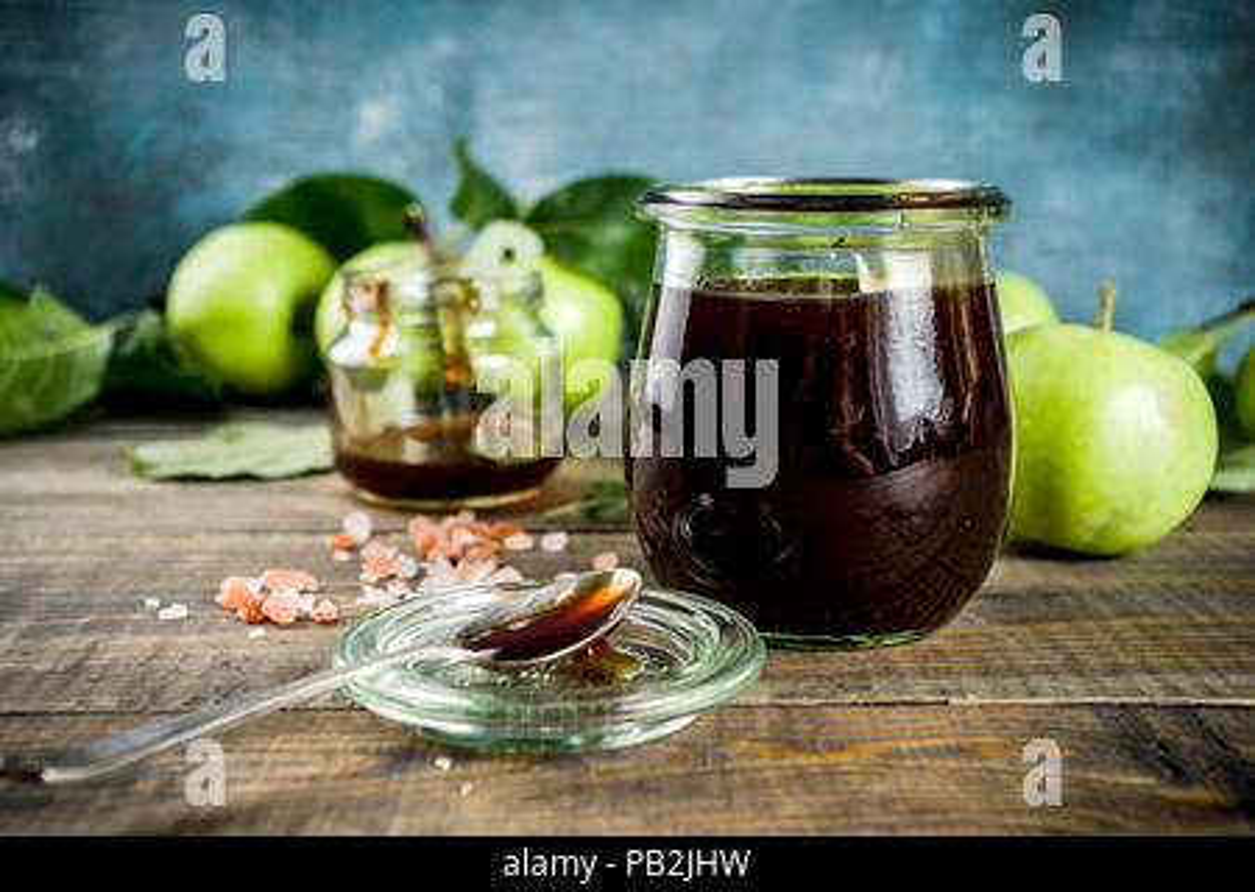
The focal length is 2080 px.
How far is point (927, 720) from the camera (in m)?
0.392
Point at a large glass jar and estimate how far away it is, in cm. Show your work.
Pixel: (824, 402)
Edges: (812, 185), (835, 642)
Span in the image = √((835 - 812)² + (642 - 185)²) = 458 px
Real span ≈ 9.0 cm
Depth = focal length · real span / span in the image = 2080 · 9.0 / 458 = 40.9 cm
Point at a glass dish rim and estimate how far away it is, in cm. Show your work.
Pixel: (628, 703)
Edges: (344, 687), (762, 664)
Span in the image = √((762 - 344)² + (687 - 664)²) = 419 px
Real span ≈ 7.5 cm
Depth = focal length · real span / span in the image = 2080 · 7.5 / 419 = 37.2 cm
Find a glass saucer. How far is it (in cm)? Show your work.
Pixel: (559, 695)
Edges: (347, 689), (759, 667)
Span in the image = √((759 - 347)² + (689 - 667)²) = 413 px
Real span ≈ 7.5 cm
Depth = focal length · real span / span in the image = 2080 · 7.5 / 413 = 37.8 cm
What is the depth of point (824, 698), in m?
0.402
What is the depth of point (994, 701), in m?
0.401
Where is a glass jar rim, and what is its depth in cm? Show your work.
Pixel: (824, 202)
Edges: (637, 202), (1008, 202)
Span in the image = 1008 - 637 = 371 px
Real span ≈ 7.2 cm
Depth = focal length · real span / span in the image = 2080 · 7.2 / 371 = 40.4 cm
